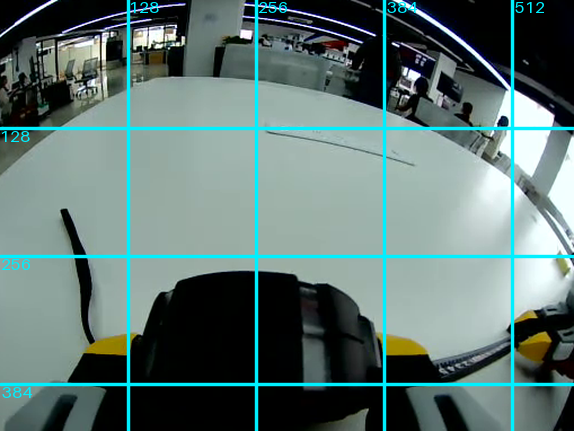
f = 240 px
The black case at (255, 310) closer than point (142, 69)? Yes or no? yes
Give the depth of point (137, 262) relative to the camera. ~143 mm
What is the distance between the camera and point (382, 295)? ~169 mm
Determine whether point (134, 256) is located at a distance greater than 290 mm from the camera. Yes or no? no
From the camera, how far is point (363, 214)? ~246 mm
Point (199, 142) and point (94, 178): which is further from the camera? point (199, 142)
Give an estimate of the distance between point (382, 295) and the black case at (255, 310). ~143 mm
